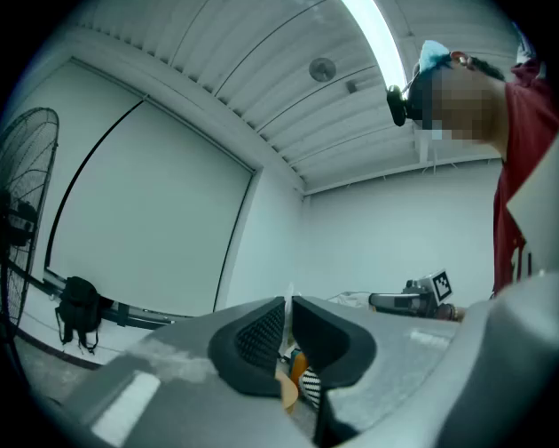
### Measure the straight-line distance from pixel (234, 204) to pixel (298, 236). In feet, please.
approximately 3.6 ft

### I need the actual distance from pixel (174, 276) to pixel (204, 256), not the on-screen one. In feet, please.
approximately 1.2 ft

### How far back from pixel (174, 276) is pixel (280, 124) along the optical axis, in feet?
approximately 1.5 ft

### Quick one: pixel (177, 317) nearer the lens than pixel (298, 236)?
yes

